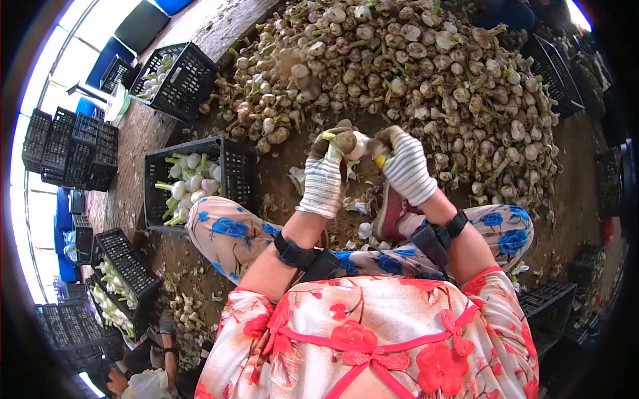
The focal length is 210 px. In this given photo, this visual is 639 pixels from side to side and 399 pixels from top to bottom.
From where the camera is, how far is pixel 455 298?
19.0 cm

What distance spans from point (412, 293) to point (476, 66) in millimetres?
595

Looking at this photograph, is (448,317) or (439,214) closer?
(448,317)

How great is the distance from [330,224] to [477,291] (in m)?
0.506

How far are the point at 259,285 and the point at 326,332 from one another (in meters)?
0.152

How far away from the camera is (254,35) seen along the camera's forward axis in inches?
29.11

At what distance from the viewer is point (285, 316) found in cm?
19.8

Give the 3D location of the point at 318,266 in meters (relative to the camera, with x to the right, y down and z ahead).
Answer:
(-0.007, 0.117, 0.304)

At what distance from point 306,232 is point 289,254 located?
0.042 metres

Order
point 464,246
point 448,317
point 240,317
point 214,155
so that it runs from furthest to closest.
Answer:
1. point 214,155
2. point 464,246
3. point 240,317
4. point 448,317

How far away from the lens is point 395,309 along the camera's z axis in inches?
7.61

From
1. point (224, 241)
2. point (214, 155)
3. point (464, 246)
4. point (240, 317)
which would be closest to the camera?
point (240, 317)

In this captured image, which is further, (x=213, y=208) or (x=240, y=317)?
(x=213, y=208)

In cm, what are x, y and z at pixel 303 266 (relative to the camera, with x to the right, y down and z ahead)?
(-2.9, 11.4, 29.7)

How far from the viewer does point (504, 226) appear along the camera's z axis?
28.6 centimetres

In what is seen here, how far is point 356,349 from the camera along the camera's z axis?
154 millimetres

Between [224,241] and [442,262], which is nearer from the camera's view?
[442,262]

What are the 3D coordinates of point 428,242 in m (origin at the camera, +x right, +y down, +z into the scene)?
(0.152, 0.073, 0.259)

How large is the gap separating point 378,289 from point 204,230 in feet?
1.013

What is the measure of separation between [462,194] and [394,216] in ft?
0.947

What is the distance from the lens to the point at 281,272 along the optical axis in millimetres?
287

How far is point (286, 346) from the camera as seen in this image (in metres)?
0.161

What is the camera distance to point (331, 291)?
0.225 meters
